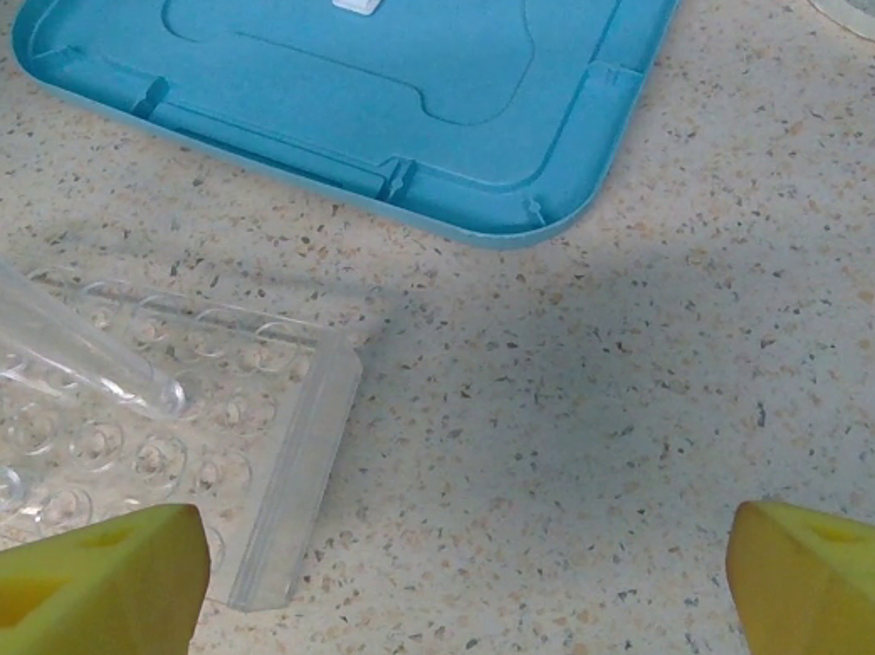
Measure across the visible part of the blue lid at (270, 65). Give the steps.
Real size ≈ 24.8 cm
Edges: (22, 65), (649, 65)
Apparent size = 649 − 22 = 627 px
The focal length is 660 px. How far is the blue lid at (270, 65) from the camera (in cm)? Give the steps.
Distance from the camera = focal length × real size ÷ apparent size = 660 × 24.8 ÷ 627 = 26.1 cm
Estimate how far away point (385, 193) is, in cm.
23.5
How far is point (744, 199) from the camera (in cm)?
23.3
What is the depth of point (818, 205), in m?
0.231
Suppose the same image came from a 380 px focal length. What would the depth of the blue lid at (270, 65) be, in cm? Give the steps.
Distance from the camera = focal length × real size ÷ apparent size = 380 × 24.8 ÷ 627 = 15.0 cm
